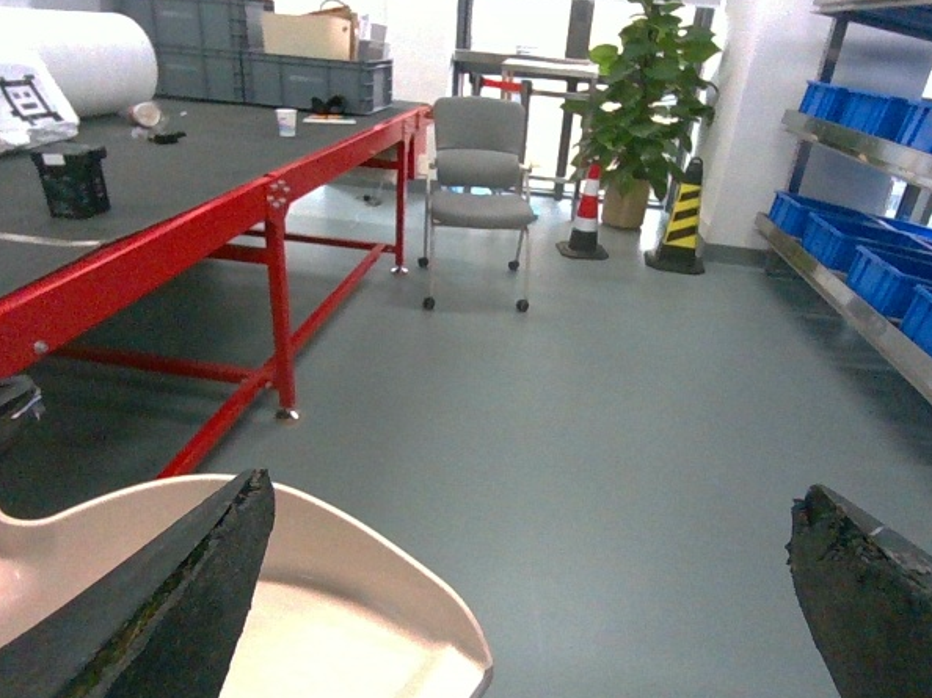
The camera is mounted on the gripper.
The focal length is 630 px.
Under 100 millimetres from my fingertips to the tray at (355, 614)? no
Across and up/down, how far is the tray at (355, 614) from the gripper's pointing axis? left 64 millimetres, then down 179 millimetres
